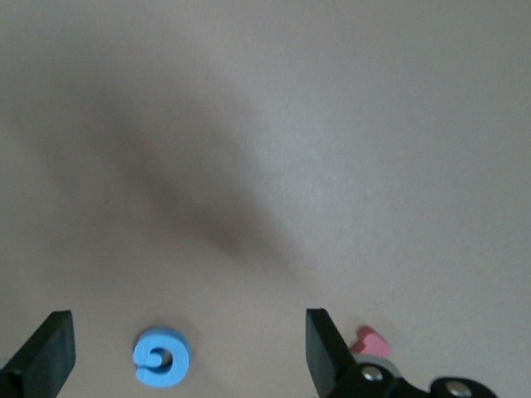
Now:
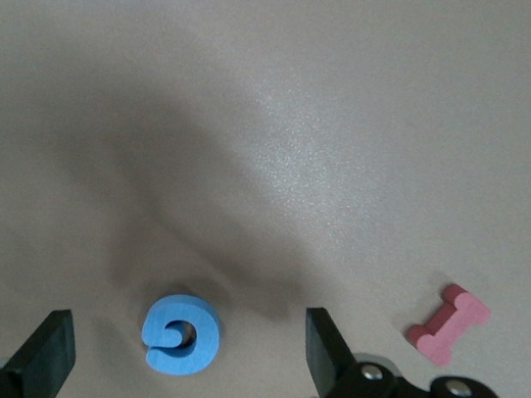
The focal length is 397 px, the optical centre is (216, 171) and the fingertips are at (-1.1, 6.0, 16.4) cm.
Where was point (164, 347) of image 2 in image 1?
[149, 366]
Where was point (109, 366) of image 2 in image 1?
[98, 384]
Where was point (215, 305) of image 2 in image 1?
[187, 337]
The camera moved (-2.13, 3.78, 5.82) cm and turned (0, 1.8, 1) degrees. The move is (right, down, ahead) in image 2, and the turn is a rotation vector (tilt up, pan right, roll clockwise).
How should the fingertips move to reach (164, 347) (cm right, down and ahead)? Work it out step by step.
Same point in image 1: (149, 366)
Lens distortion: small
Without the rotation = (149, 366) rotated by (0, -1.8, -1) degrees = (140, 368)
Shift in x = 140 - 164 = -24 px
Pixels from centre = 140 - 216 = -76 px
Depth = (focal length * move right - pixels from centre * move ahead) / shift = (397 * (-2.13) - (-76) * 5.82) / (-24) = (-845.61 - (-442.32)) / (-24) = -403.29 / (-24) = 16.8 cm
Right of the camera = (x - centre x) * depth / focal length = (164 - 216) * 16.8 / 397 = -2.2 cm
Down from the camera = (y - centre y) * depth / focal length = (347 - 171) * 16.8 / 397 = 7.4 cm
From the fingertips = (right, down, depth) - fingertips = (-2.2, 7.4, 16.8) - (-1.1, 6.0, 16.4) = (-1.1, 1.4, 0.4) cm
Between the fingers? maybe
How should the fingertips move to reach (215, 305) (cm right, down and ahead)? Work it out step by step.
Same point in image 1: (187, 337)
Lens distortion: small
Without the rotation = (187, 337) rotated by (0, -1.8, -1) degrees = (177, 338)
Shift in x = 177 - 215 = -38 px
Pixels from centre = 177 - 216 = -39 px
Depth = (focal length * move right - pixels from centre * move ahead) / shift = (397 * (-2.13) - (-39) * 5.82) / (-38) = (-845.61 - (-226.98)) / (-38) = -618.63 / (-38) = 16.3 cm
Right of the camera = (x - centre x) * depth / focal length = (215 - 216) * 16.3 / 397 = 0.0 cm
Down from the camera = (y - centre y) * depth / focal length = (305 - 171) * 16.3 / 397 = 5.5 cm
From the fingertips = (right, down, depth) - fingertips = (0.0, 5.5, 16.3) - (-1.1, 6.0, 16.4) = (1.1, -0.5, -0.1) cm
Between the fingers? yes
